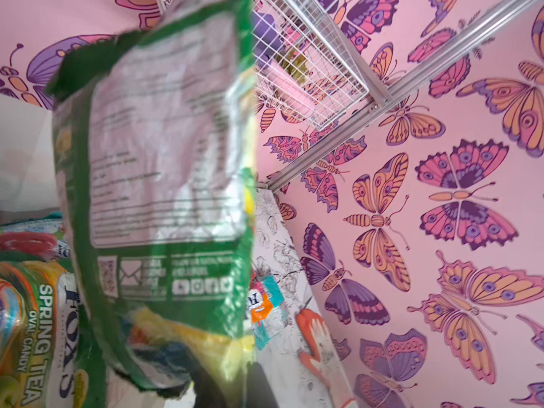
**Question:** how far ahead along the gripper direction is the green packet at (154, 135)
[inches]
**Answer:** 0.6 in

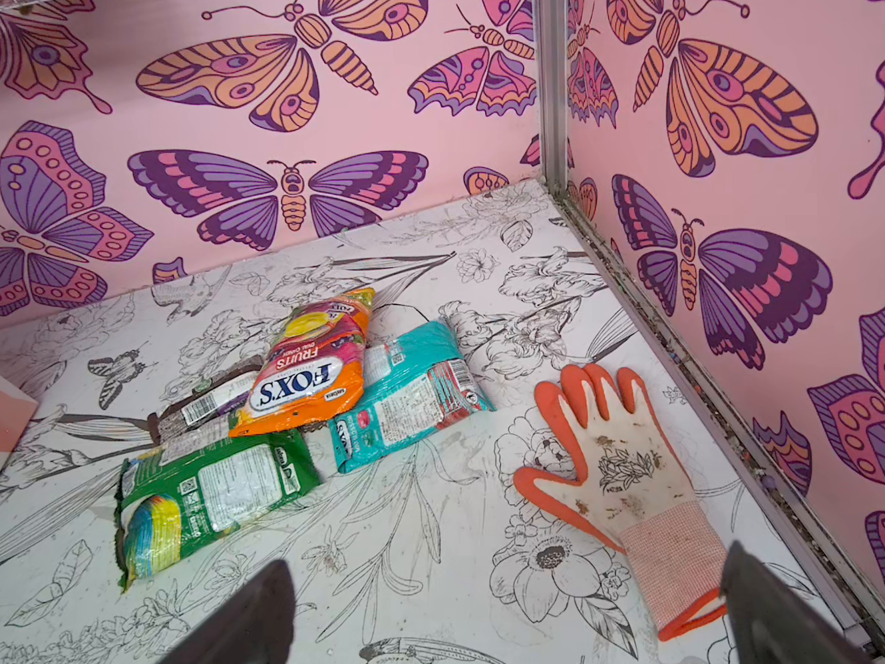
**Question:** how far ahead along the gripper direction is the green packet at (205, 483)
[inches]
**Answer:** 9.4 in

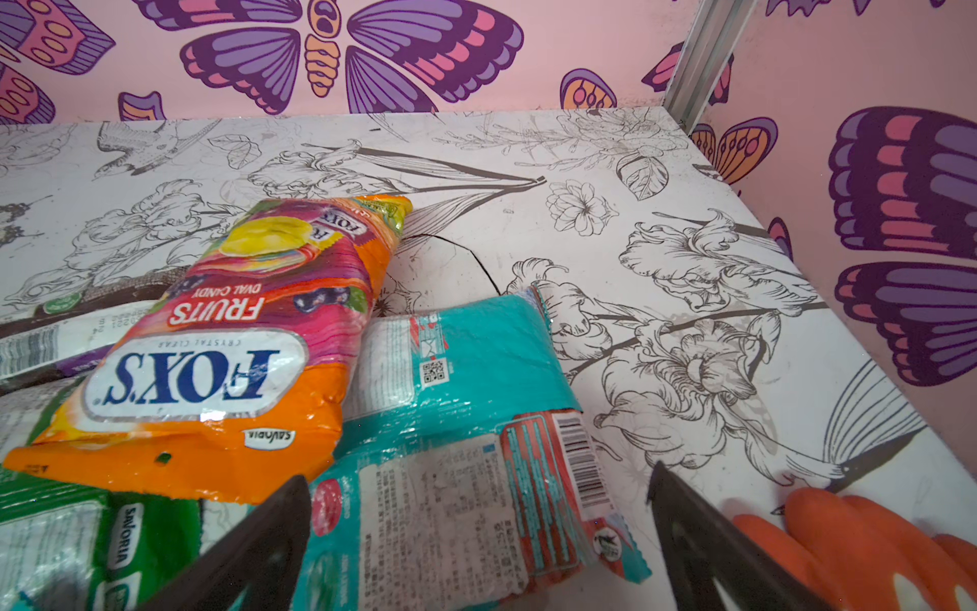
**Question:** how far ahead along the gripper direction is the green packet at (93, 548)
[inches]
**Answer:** 0.6 in

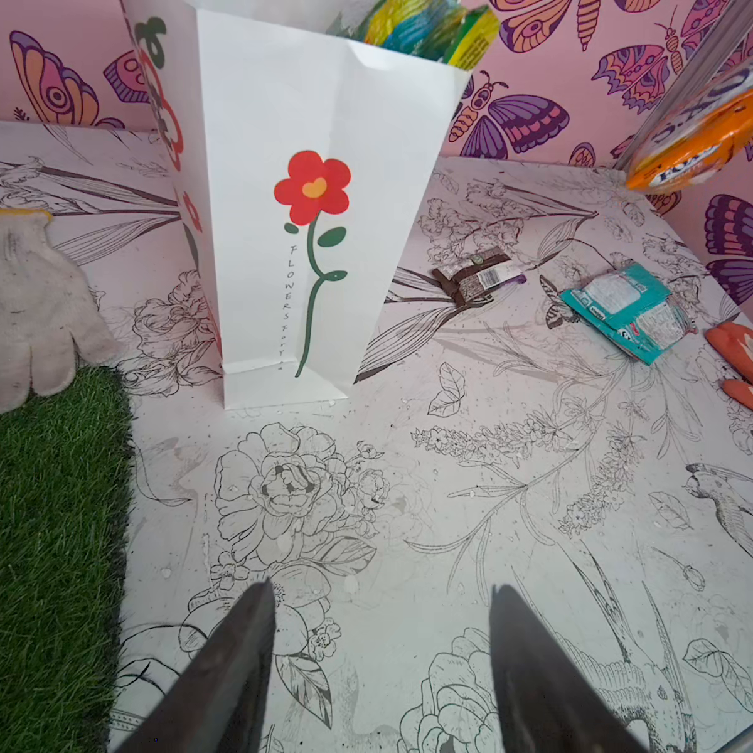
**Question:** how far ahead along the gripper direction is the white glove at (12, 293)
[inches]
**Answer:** 11.3 in

